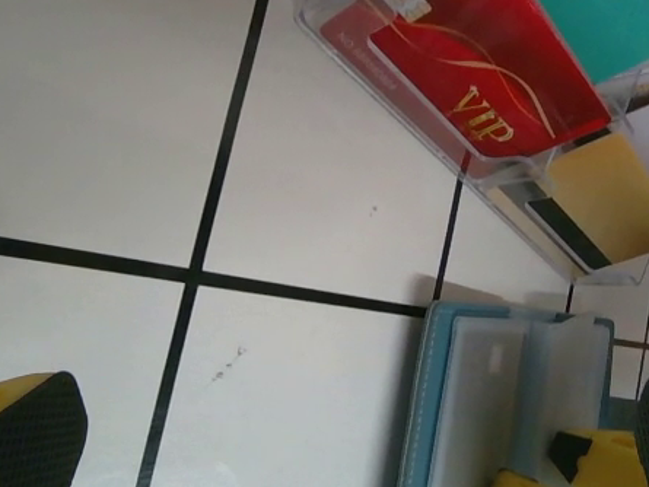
For alignment with the red card @ (473, 40), the direction of travel is right.
Seen from the hand camera, aiming at the red card @ (473, 40) calls for a shift up.
